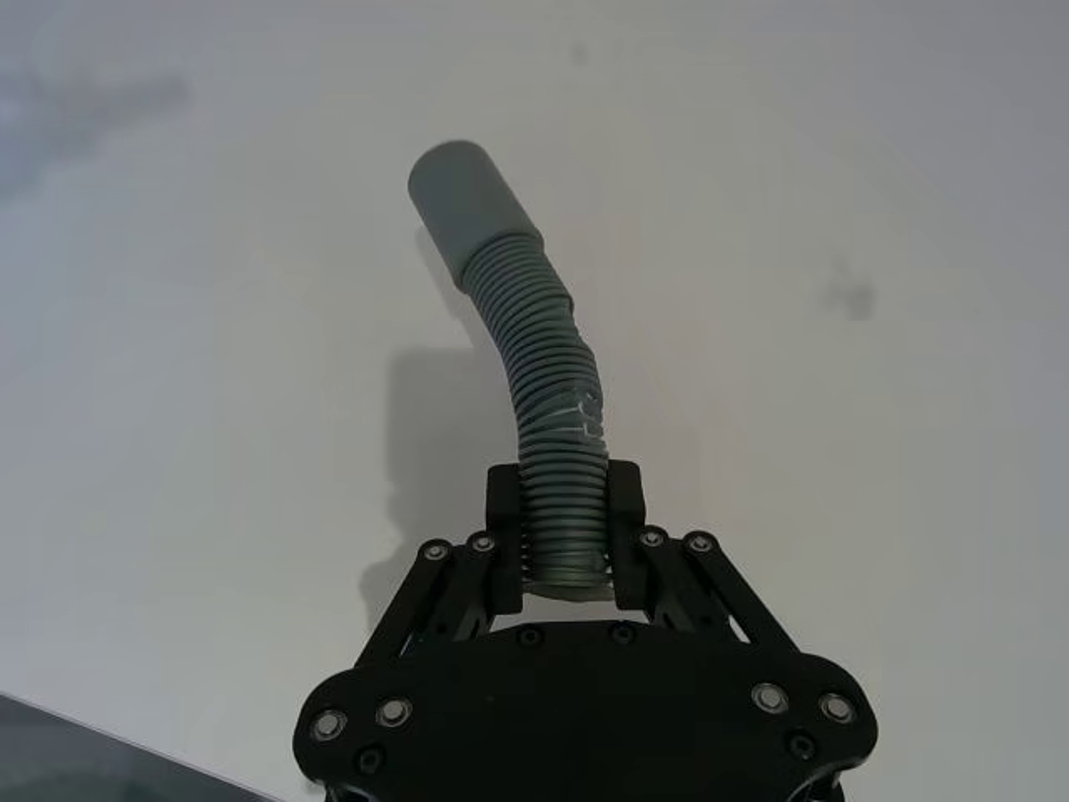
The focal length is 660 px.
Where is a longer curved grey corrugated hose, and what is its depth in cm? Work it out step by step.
Location: (548, 386)
Edge pixels: (462, 141), (597, 599)
Apparent span = √((597 − 462)² + (599 − 141)²) = 477 px
Physical span ≈ 13.2 cm
Distance from the camera = focal length × physical span / apparent span = 660 × 13.2 / 477 = 18.3 cm
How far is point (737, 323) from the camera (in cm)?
21.6
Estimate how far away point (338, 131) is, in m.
0.278
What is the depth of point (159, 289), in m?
0.247
